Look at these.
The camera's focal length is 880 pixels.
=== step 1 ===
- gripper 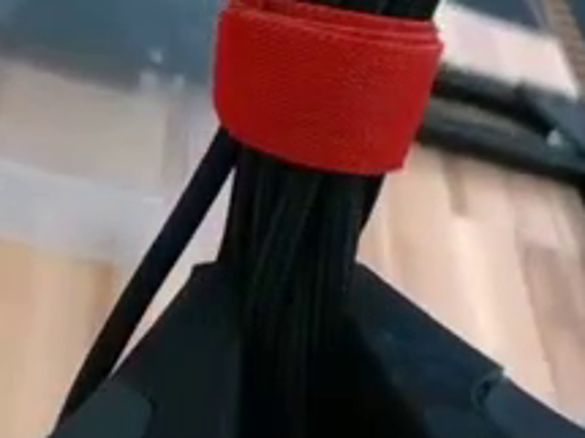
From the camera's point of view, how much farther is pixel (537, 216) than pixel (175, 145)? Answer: 9.1 cm.
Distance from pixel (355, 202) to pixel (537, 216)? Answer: 51.7 cm.
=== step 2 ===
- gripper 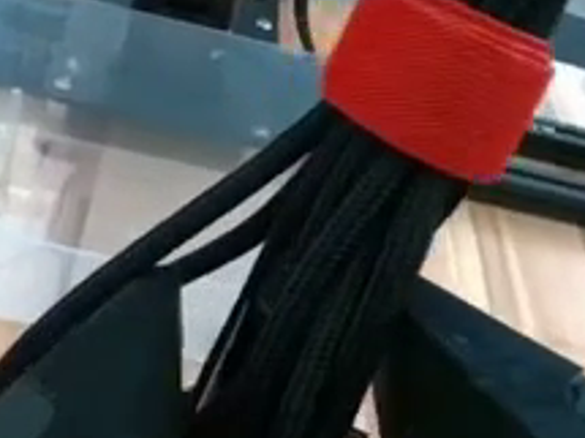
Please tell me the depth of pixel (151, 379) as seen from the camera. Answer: 7.7 cm.
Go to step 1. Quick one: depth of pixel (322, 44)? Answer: 8.3 cm.
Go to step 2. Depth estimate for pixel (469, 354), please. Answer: 8.3 cm.
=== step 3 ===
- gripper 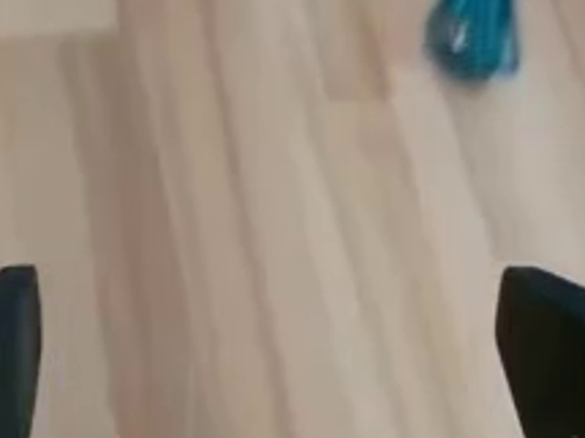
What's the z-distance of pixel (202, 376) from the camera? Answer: 26.4 cm.
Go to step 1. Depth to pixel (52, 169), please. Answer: 44.7 cm.
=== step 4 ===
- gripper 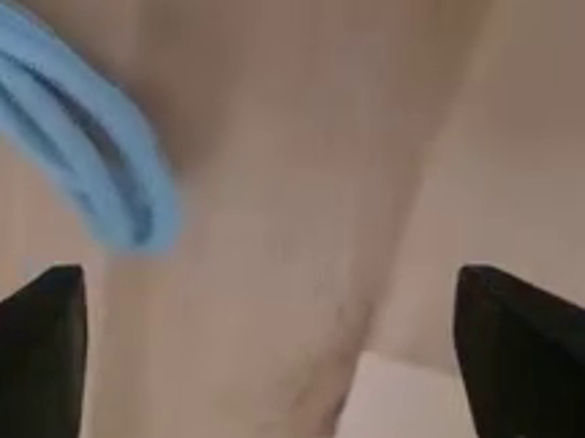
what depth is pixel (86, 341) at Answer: 10.0 cm.
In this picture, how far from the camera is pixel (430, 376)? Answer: 15.7 cm.
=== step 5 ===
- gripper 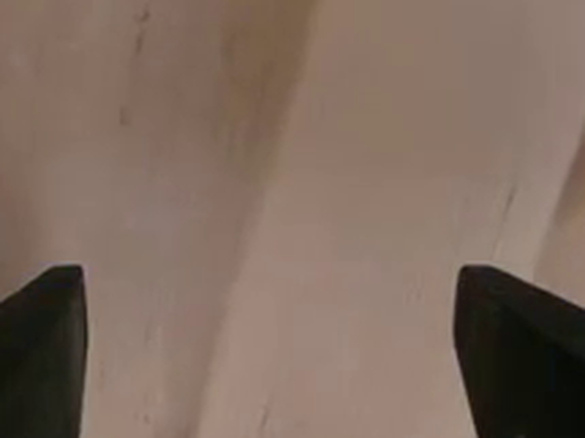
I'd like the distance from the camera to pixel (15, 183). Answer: 13.6 cm.
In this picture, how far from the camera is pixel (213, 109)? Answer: 13.1 cm.
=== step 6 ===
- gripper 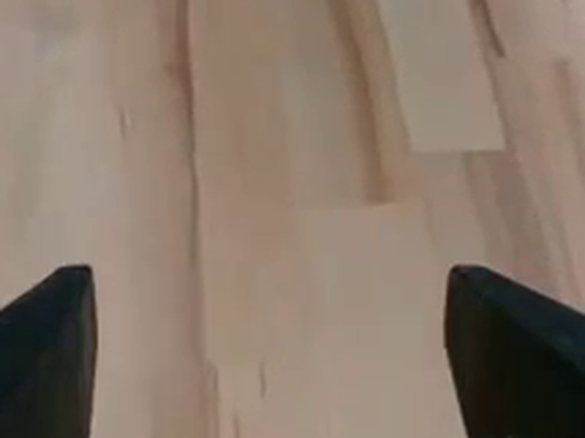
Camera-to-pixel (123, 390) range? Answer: 32.0 cm.
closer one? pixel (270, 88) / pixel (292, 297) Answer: Pixel (292, 297).
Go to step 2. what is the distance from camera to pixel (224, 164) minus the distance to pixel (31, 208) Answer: 6.3 cm.
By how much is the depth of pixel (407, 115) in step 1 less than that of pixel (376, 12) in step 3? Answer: 23.8 cm.
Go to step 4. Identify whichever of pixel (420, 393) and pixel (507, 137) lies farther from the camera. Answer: Pixel (420, 393).
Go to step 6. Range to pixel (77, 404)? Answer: 9.3 cm.
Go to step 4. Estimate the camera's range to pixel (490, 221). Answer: 14.0 cm.
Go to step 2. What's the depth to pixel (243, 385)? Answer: 9.7 cm.
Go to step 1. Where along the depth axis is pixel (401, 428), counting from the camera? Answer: 7.6 cm.
